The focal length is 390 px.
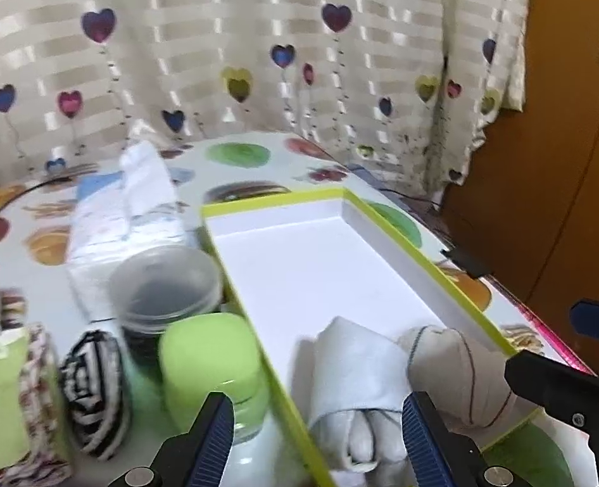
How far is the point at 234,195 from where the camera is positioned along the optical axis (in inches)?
17.27

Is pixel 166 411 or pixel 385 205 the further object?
pixel 385 205

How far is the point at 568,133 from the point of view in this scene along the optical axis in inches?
29.40

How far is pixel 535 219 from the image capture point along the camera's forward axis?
882 mm

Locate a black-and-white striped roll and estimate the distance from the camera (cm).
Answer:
(95, 395), 18.2 cm

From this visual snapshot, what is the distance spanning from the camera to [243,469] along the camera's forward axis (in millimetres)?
181

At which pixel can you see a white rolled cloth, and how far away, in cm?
(355,389), 17.4 cm

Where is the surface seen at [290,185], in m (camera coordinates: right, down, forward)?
(-0.011, -0.069, 0.463)

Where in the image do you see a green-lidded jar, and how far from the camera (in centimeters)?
[209, 370], 16.6 centimeters

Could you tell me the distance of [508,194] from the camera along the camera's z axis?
3.089ft

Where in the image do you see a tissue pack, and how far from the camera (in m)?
[127,224], 0.244 m

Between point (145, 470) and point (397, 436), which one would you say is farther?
point (397, 436)

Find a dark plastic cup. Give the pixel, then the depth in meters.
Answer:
(165,287), 0.212 meters

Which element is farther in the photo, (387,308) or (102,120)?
(102,120)

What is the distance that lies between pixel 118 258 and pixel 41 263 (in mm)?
150

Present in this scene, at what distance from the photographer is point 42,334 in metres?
0.210

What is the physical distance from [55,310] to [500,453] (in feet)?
1.108

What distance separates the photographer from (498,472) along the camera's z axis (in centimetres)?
6.7

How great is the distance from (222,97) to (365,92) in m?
0.317

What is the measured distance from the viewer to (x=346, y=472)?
16.3 centimetres

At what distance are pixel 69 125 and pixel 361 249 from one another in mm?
525

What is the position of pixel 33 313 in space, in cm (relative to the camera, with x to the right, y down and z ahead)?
(-21.6, 4.8, 25.9)
